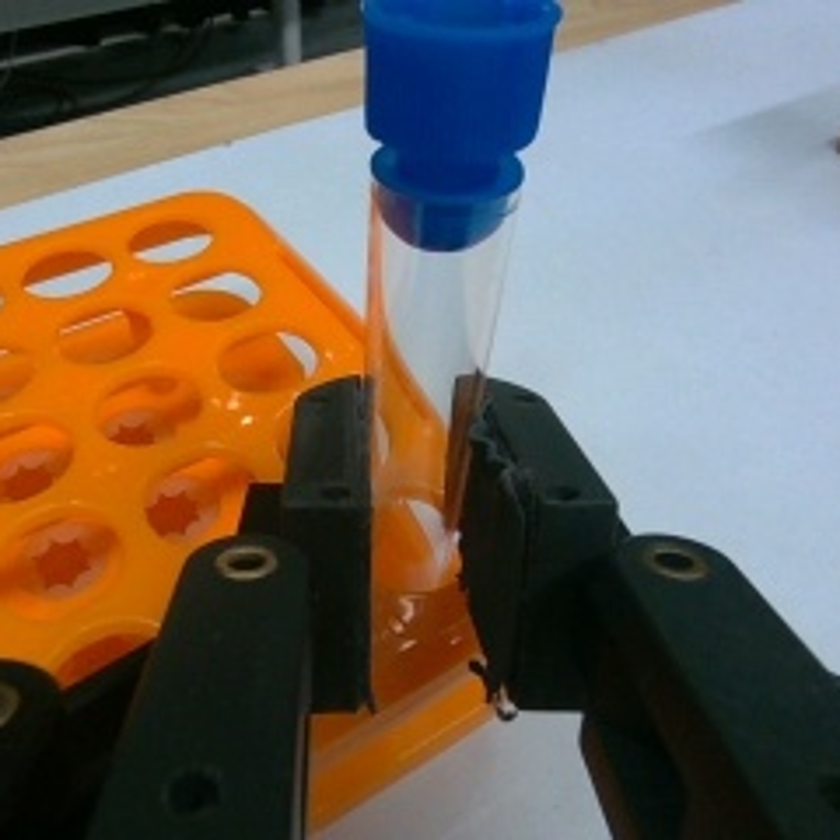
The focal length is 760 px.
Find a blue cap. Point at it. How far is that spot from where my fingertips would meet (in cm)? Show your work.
Where the fingertips would meet: pixel (413, 465), depth ~ 11.2 cm
Blue cap: pixel (453, 50), depth ~ 5.5 cm
Ahead = object depth - fingertip depth = 5.5 - 11.2 = -5.7 cm
Right of the fingertips ~ -0.2 cm
Down from the fingertips ~ -3.4 cm
Distance = sqrt(ahead**2 + right**2 + down**2) = sqrt((-5.7)**2 + (-0.2)**2 + (-3.4)**2) = 6.6 cm
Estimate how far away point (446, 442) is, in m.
0.081
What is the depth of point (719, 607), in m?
0.064
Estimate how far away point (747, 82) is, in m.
0.334
